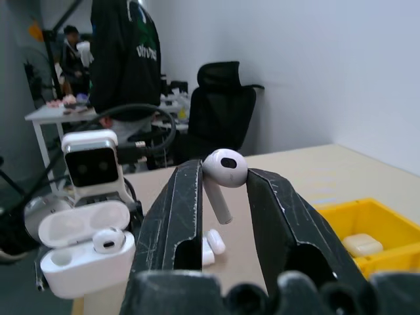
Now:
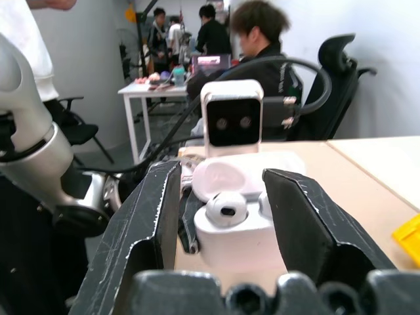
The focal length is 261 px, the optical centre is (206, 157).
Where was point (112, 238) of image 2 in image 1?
on the gripper
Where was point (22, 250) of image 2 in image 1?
out of view
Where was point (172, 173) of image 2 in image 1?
on the gripper
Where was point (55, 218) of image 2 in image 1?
out of view
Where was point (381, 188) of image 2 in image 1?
hidden
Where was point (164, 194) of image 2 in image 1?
on the gripper
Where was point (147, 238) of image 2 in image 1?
on the gripper
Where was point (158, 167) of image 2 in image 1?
on the gripper
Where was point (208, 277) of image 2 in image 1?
on the gripper
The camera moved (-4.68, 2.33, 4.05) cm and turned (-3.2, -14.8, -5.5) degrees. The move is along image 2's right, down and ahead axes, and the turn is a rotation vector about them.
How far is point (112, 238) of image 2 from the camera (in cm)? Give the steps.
Same point in image 1: it moves with the camera, so can't triangulate
Estimated depth ≈ 5.8 cm
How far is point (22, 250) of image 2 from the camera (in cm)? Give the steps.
Same point in image 1: out of view, so can't triangulate
Estimated depth ≈ 69.0 cm
